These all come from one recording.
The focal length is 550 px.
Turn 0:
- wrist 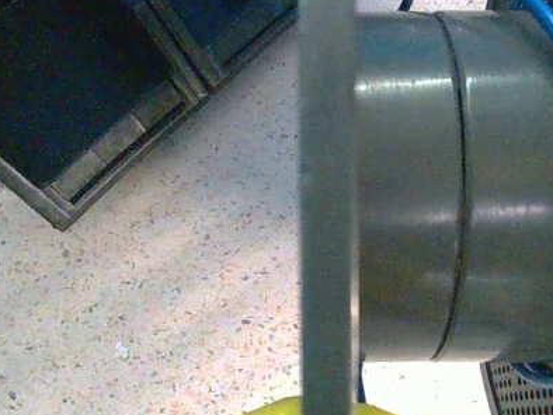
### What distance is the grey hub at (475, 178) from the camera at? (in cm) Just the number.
11.6

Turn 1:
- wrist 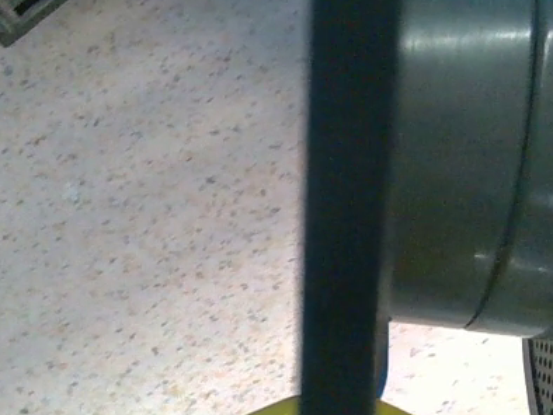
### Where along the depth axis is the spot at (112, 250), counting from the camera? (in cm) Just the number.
29.9

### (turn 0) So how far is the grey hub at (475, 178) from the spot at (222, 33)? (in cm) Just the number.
25.5

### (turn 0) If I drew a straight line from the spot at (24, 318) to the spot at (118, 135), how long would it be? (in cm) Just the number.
12.1

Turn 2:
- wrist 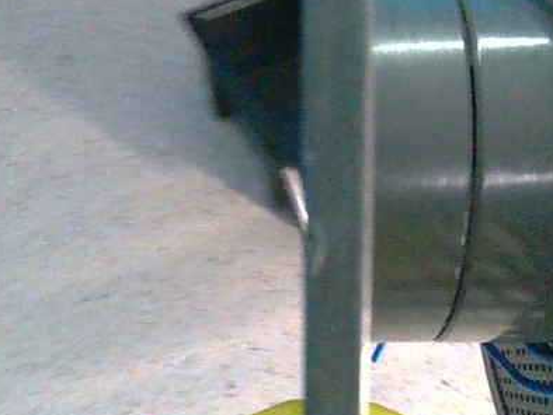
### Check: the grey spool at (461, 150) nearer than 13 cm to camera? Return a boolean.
True

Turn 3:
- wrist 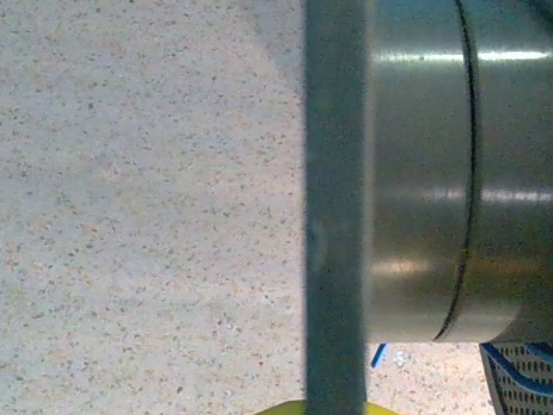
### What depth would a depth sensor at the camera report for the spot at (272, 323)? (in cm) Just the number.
37.2

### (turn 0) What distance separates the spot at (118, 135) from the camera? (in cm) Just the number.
32.3

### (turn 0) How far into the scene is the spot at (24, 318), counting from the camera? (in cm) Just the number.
32.8

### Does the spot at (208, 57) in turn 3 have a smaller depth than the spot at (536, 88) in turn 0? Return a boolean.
False

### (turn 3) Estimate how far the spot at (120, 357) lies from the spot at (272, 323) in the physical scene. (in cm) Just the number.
10.0

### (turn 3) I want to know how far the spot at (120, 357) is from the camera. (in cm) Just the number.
34.9

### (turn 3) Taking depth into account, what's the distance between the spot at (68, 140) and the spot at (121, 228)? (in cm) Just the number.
7.8

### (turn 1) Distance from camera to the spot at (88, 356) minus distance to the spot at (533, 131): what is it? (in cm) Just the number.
20.3

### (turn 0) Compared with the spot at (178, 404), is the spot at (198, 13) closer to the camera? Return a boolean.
False

